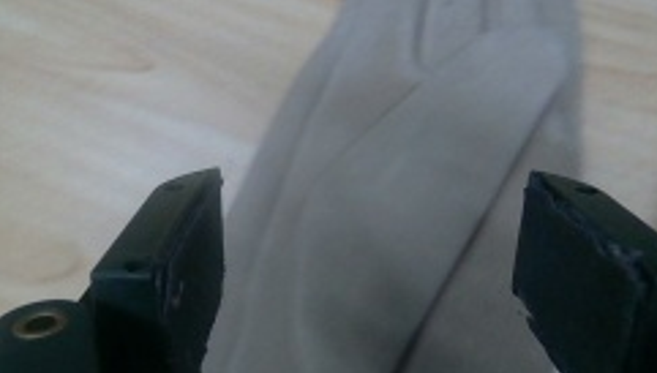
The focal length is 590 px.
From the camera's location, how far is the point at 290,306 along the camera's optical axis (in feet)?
0.45

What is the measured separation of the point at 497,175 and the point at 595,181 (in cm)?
3.2

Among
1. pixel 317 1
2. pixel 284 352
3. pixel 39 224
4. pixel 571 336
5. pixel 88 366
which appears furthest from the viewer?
pixel 317 1

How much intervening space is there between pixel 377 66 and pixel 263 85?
3.5 centimetres

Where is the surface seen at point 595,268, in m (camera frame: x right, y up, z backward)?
(0.035, -0.011, -0.078)

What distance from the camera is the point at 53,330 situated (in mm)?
65

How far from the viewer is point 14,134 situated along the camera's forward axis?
17.3cm

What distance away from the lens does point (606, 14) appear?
18.8 centimetres

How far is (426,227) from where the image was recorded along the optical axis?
14.4cm

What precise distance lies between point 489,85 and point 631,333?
0.349 ft

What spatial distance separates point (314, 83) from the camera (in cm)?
17.8

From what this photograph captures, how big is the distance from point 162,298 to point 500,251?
3.74 inches

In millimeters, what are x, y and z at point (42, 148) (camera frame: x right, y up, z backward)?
(-84, 11, -171)

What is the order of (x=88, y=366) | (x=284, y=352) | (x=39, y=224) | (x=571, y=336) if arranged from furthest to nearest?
(x=39, y=224)
(x=284, y=352)
(x=571, y=336)
(x=88, y=366)

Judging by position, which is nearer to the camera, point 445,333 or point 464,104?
point 445,333

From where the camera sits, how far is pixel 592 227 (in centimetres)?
8.0

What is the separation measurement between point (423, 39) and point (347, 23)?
0.99 inches

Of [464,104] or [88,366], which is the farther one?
[464,104]

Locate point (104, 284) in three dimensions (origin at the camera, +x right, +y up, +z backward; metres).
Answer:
(-0.026, -0.011, -0.067)

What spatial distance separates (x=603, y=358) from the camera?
0.07 meters

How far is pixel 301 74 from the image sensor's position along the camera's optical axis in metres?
0.18

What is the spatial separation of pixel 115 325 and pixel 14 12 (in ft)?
0.55

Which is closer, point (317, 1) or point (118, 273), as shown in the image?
point (118, 273)
